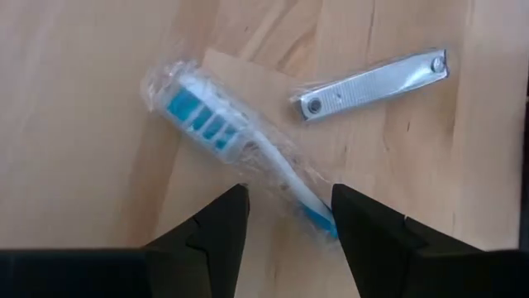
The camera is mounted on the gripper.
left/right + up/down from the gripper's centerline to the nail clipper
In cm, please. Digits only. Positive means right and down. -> (4, -4)
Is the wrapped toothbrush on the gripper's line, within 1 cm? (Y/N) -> N
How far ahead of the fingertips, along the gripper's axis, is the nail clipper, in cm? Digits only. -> 3
